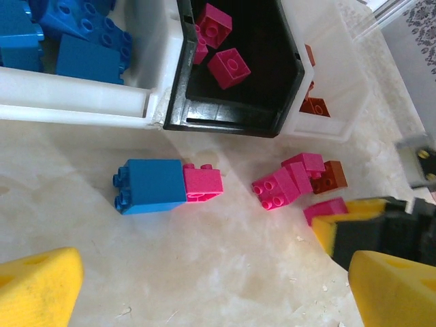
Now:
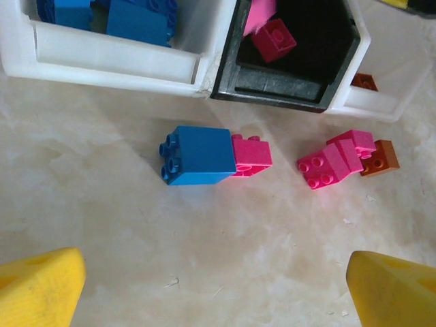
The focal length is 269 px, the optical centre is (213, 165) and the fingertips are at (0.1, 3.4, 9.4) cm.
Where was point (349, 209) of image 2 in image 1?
[302, 227]
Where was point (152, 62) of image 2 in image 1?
[103, 99]
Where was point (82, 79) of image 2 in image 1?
[32, 117]
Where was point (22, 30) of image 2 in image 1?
out of view
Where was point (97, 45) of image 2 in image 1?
[45, 85]
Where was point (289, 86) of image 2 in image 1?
[241, 114]
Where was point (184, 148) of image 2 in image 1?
[134, 181]
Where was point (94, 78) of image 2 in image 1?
[44, 116]
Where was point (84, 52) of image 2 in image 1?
[33, 92]
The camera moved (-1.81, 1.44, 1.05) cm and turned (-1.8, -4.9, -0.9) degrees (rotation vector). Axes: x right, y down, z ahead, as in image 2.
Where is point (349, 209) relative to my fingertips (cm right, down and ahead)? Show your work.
Match in image 1: (302, 227)
Lens distortion: small
Corrected for the turn = (302, 227) rotated by (1.8, 4.9, 0.9) degrees = (327, 222)
Parallax in x = 327 - 349 = -22 px
Pixels from centre = 327 - 213 = 114 px
Depth = (focal length · move right - pixels from centre · move ahead) / parallax = (269 · (-1.81) - 114 · 1.05) / (-22) = (-486.89 - 119.7) / (-22) = -606.59 / (-22) = 27.6 cm
Right of the camera = (x - centre x) · depth / focal length = (349 - 213) · 27.6 / 269 = 14.0 cm
Down from the camera = (y - centre y) · depth / focal length = (209 - 165) · 27.6 / 269 = 4.5 cm
Offset = (right, down, depth) - fingertips = (14.0, 4.5, 27.6) - (0.1, 3.4, 9.4) = (13.9, 1.1, 18.2) cm
Between the fingers? no
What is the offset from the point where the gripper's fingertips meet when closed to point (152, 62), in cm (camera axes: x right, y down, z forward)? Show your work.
Match in image 1: (103, 99)
Lens distortion: small
Corrected for the turn = (103, 99) rotated by (1.8, 4.9, 0.9) degrees = (129, 91)
Parallax in y = 91 - 62 = 29 px
Pixels from centre = 91 - 165 = -74 px
Depth = (focal length · move down - pixels from centre · move ahead) / parallax = (269 · 1.44 - (-74) · 1.05) / 29 = (387.36 - (-77.7)) / 29 = 465.06 / 29 = 16.0 cm
Right of the camera = (x - centre x) · depth / focal length = (152 - 213) · 16.0 / 269 = -3.6 cm
Down from the camera = (y - centre y) · depth / focal length = (62 - 165) · 16.0 / 269 = -6.1 cm
Offset = (right, down, depth) - fingertips = (-3.6, -6.1, 16.0) - (0.1, 3.4, 9.4) = (-3.7, -9.5, 6.6) cm
Between the fingers? no
